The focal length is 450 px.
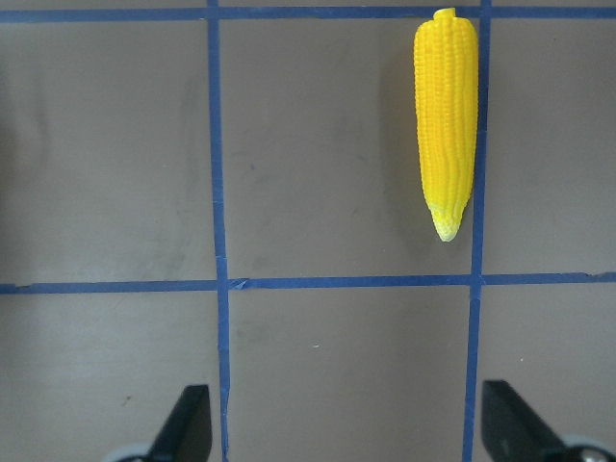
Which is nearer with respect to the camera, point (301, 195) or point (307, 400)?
point (301, 195)

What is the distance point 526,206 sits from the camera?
1.345 feet

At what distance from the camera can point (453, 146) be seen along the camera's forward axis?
35.7 centimetres

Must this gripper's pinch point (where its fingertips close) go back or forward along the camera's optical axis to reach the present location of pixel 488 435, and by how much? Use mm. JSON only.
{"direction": "back", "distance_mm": 20}

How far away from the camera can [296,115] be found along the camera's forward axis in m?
0.393

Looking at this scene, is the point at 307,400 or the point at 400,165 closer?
the point at 400,165

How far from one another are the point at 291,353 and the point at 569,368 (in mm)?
271

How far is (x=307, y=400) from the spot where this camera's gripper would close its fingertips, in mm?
291

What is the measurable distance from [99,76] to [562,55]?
1.324ft

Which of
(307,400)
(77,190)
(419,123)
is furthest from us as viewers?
(307,400)

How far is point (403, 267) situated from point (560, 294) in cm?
15.3

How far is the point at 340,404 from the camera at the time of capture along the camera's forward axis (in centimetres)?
43.3

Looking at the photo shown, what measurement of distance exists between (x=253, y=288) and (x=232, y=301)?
24mm

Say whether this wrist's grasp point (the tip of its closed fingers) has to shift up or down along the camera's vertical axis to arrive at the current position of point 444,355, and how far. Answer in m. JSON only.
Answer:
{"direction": "down", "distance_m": 0.060}

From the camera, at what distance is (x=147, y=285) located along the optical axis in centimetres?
41.1

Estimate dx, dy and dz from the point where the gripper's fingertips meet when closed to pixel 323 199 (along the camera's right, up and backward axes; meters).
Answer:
(0.001, 0.088, -0.244)

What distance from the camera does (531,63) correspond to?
391 mm

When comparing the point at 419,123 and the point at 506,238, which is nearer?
the point at 419,123

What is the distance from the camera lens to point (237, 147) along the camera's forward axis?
1.298 ft

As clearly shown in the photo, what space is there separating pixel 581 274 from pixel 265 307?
0.300 metres

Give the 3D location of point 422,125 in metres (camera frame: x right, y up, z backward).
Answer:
(0.093, 0.088, -0.367)

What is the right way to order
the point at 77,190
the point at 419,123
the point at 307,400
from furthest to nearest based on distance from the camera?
the point at 307,400 > the point at 77,190 > the point at 419,123

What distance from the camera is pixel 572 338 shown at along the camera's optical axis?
0.430 metres

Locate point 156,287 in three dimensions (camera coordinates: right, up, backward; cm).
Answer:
(-14.1, -5.0, -41.2)

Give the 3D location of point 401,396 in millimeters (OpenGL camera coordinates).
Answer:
(90, -159, -433)

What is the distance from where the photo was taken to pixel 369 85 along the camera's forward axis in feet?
1.281

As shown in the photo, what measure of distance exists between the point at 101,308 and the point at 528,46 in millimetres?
450
